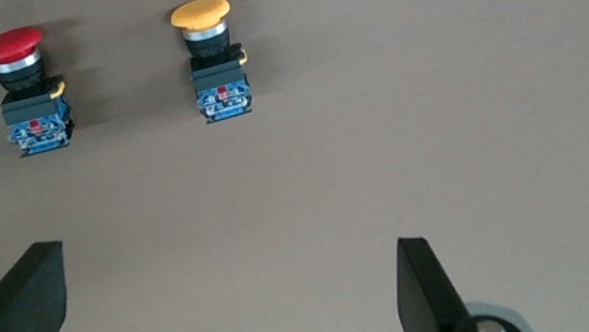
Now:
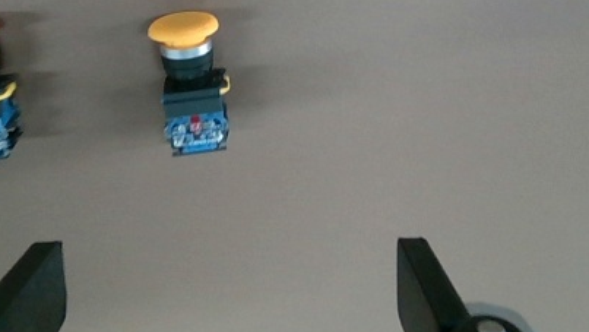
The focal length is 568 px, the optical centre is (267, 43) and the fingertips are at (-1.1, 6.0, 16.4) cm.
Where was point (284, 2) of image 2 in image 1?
out of view
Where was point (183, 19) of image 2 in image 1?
[199, 5]
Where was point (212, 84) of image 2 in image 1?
[232, 57]
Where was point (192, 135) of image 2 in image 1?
[221, 103]
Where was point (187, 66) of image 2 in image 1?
[208, 45]
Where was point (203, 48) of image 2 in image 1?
[220, 28]
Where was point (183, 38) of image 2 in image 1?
[201, 21]
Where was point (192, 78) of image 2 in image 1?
[214, 54]
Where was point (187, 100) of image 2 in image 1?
[212, 74]
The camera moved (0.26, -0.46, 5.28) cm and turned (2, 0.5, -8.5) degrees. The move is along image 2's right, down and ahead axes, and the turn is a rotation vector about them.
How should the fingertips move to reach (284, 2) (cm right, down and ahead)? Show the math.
Match in image 1: out of view, so can't triangulate
Depth by eye ≈ 33.8 cm
Right of the camera = (x - centre x) × depth / focal length = (284 - 267) × 33.8 / 568 = 1.0 cm
Down from the camera = (y - centre y) × depth / focal length = (2 - 43) × 33.8 / 568 = -2.4 cm
From the fingertips = (right, down, depth) - fingertips = (1.0, -2.4, 33.8) - (-1.1, 6.0, 16.4) = (2.1, -8.4, 17.4) cm
Would closing now pinch that exact spot? no
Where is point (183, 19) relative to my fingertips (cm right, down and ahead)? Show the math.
Match in image 1: (199, 5)
Lens distortion: small
Without the rotation = (199, 5) rotated by (-2, -0.5, 8.5) degrees = (199, 15)
Shift in x = 199 - 183 = 16 px
Pixels from centre = 199 - 267 = -68 px
Depth = (focal length × move right - pixels from centre × move ahead) / shift = (568 × 0.26 - (-68) × 5.28) / 16 = (147.68 - (-359.04)) / 16 = 506.72 / 16 = 31.7 cm
Right of the camera = (x - centre x) × depth / focal length = (183 - 267) × 31.7 / 568 = -4.7 cm
Down from the camera = (y - centre y) × depth / focal length = (19 - 43) × 31.7 / 568 = -1.3 cm
From the fingertips = (right, down, depth) - fingertips = (-4.7, -1.3, 31.7) - (-1.1, 6.0, 16.4) = (-3.6, -7.3, 15.3) cm
Would closing now pinch that exact spot? no
